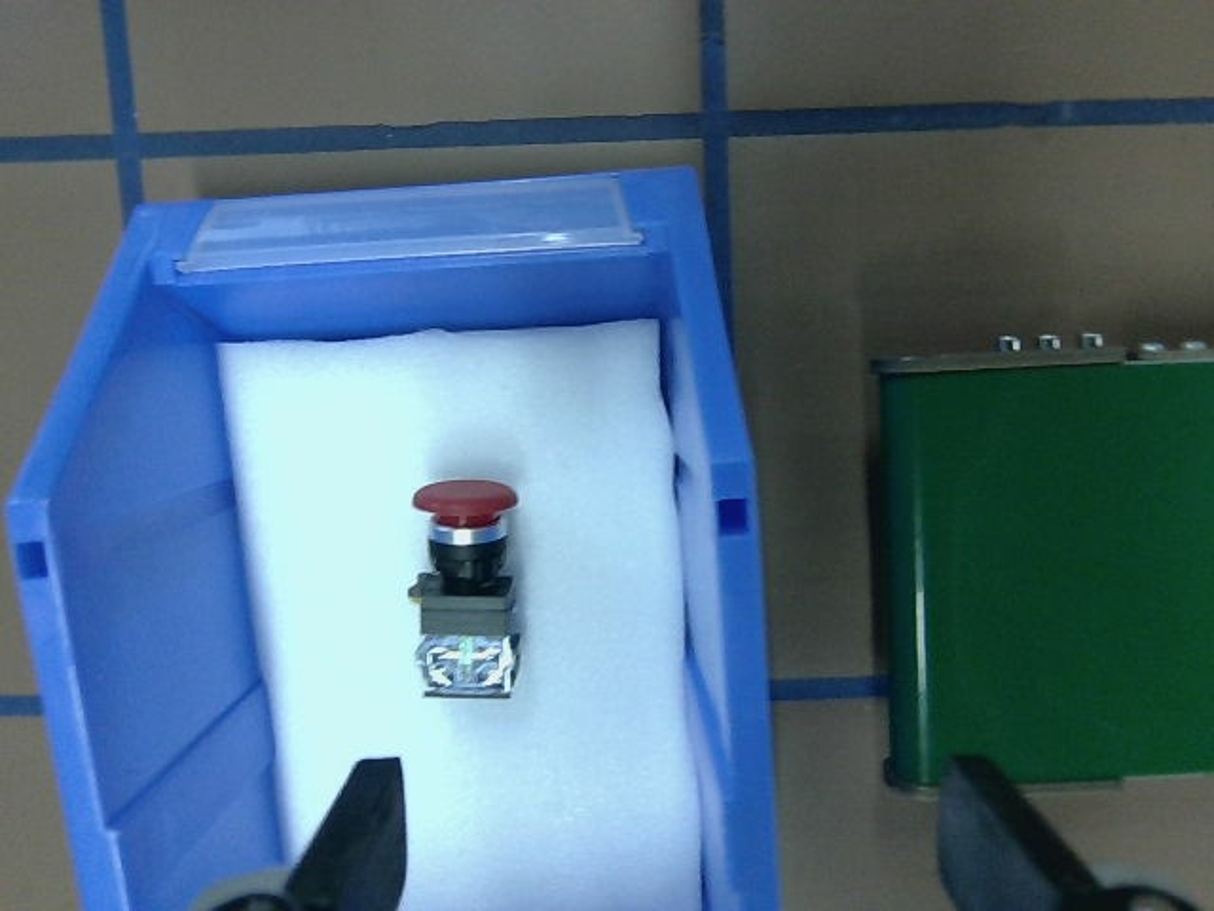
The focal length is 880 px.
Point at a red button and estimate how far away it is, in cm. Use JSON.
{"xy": [461, 503], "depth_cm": 31.1}
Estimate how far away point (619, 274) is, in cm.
30.5
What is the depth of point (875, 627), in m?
0.381
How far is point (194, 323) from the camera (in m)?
0.322
